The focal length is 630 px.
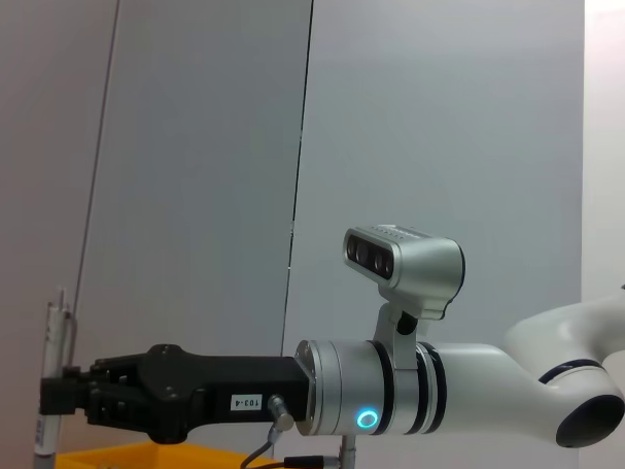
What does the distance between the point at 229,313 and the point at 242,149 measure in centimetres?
21.4

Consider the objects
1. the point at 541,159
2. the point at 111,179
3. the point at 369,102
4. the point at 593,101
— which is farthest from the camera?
the point at 593,101

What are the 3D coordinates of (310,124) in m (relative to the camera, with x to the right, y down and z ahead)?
(-0.003, -0.172, 0.977)

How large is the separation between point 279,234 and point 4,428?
1.592 ft

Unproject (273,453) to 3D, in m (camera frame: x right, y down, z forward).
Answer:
(-0.056, 0.313, 0.899)

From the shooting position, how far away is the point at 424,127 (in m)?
0.91

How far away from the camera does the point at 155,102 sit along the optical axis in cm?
66.8

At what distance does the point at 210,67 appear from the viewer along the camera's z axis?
0.76 meters

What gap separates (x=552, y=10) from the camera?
2.860ft

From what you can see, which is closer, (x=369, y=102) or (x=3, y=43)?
(x=3, y=43)

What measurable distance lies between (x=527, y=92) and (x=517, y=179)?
12.3 centimetres

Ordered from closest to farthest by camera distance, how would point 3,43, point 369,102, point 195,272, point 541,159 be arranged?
point 3,43 → point 195,272 → point 541,159 → point 369,102

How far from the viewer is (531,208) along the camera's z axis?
0.83 m

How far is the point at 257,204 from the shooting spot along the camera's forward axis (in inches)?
33.85

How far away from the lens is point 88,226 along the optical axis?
0.58 metres

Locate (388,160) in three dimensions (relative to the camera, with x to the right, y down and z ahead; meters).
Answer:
(0.112, -0.109, 0.920)

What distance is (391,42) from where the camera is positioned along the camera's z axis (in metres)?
0.95

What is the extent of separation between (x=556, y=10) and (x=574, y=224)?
0.982 feet

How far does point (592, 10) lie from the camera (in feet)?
6.73

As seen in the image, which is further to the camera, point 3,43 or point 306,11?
point 306,11

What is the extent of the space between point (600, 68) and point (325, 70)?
4.587 feet

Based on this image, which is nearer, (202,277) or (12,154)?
(12,154)

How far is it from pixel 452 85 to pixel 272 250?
0.35 meters
